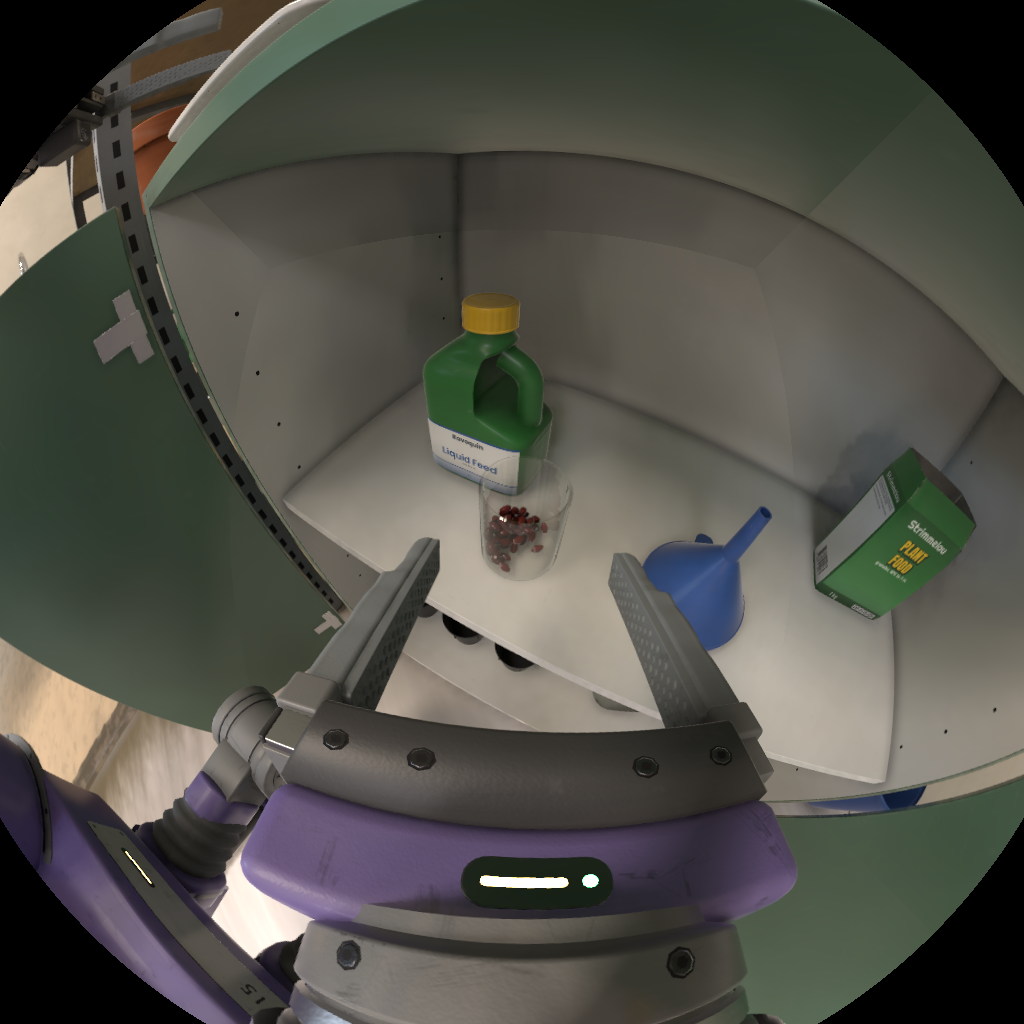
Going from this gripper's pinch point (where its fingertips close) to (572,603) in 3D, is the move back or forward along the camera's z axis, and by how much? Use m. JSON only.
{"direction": "forward", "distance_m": 0.131}

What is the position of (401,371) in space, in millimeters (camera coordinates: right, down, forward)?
(-152, -194, 454)

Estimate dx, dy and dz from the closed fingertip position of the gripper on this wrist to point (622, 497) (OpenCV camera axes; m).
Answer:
(0.113, -0.039, 0.209)

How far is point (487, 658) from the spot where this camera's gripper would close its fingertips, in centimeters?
49.4

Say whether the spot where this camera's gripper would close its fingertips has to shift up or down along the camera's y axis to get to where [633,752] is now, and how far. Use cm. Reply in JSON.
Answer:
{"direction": "down", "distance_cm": 1.8}

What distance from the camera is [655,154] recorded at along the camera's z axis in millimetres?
179

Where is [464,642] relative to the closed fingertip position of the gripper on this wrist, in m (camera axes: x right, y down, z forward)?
(-0.089, 0.203, 0.427)

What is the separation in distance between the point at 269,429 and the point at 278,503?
91 millimetres

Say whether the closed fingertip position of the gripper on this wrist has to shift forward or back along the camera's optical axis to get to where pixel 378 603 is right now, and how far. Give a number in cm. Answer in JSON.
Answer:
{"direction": "back", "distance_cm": 6.0}

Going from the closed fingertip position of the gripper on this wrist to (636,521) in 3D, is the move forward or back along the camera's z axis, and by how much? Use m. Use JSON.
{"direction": "forward", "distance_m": 0.189}

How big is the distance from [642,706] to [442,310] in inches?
21.31

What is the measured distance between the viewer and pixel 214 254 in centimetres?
16.2

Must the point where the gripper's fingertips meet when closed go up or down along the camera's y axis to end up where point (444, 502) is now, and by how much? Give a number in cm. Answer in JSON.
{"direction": "up", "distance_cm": 3.3}

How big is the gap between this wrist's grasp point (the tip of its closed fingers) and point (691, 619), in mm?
181

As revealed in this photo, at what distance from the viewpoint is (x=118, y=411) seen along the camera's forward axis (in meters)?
0.155

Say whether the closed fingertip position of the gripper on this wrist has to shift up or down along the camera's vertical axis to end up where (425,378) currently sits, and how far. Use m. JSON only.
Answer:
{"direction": "up", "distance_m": 0.144}

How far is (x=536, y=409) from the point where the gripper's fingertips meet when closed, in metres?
0.181

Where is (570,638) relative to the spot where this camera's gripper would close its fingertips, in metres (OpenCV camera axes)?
(0.041, 0.079, 0.111)

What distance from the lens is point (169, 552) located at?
0.837 ft

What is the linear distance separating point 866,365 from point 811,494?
21.1 centimetres
